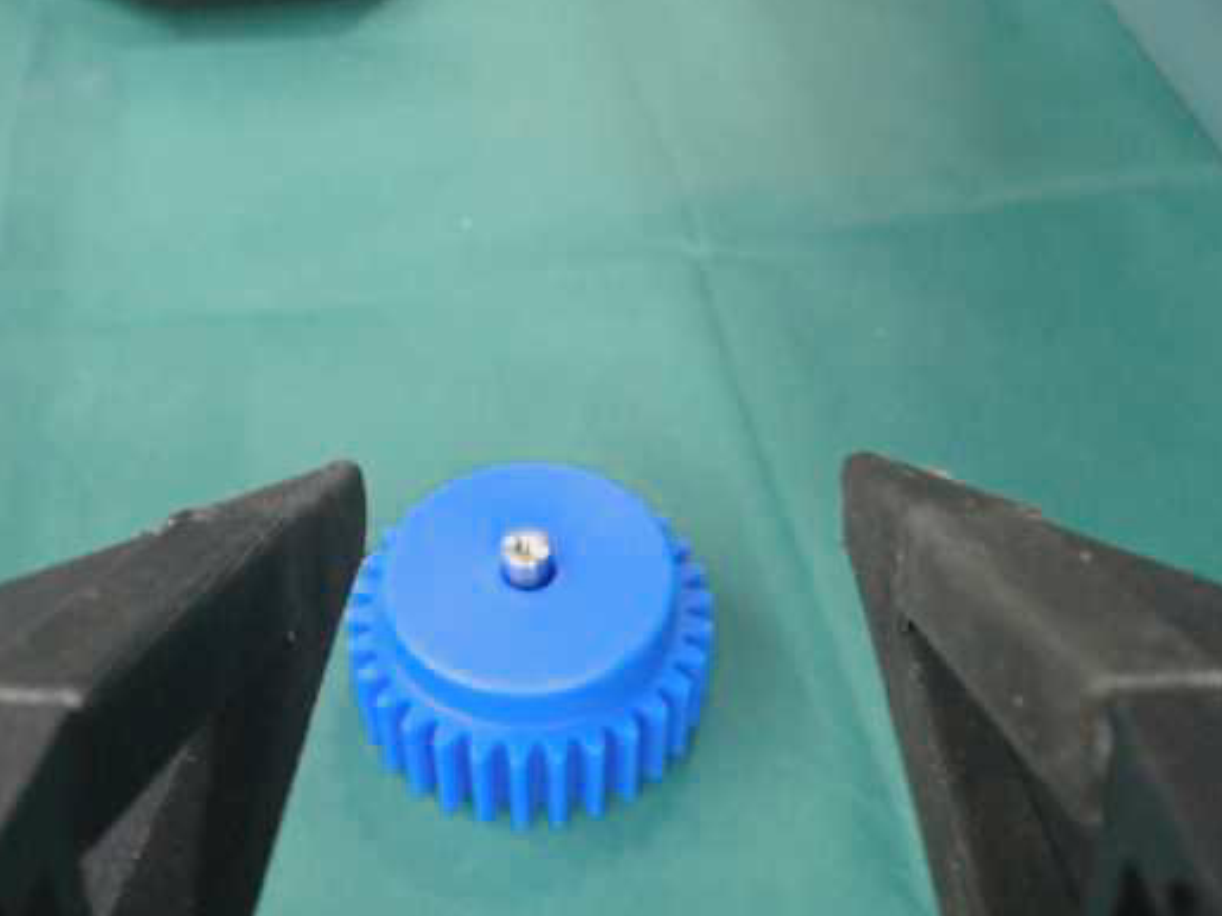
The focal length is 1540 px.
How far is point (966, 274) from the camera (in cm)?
50.4
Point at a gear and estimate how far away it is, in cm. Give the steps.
Position in the image: (530, 641)
Endpoints: (349, 657), (711, 631)
Size in the image = √((711 − 349)² + (657 − 631)²) = 363 px
True size ≈ 8.8 cm
Depth = focal length × true size / size in the image = 1540 × 8.8 / 363 = 37.3 cm
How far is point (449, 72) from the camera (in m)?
0.58
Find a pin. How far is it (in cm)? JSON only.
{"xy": [525, 546], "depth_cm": 37.6}
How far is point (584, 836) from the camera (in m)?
0.37
